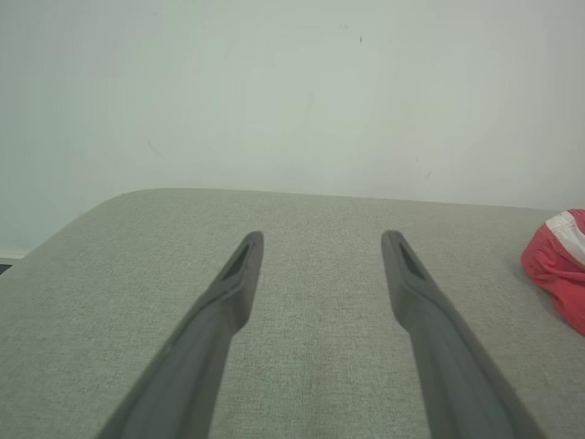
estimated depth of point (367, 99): 22.6 in
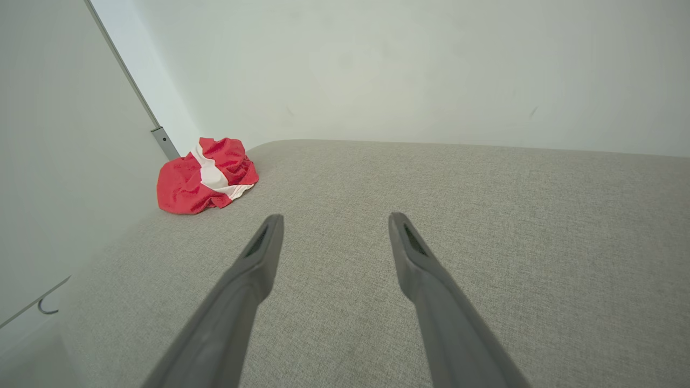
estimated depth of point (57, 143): 29.8 in
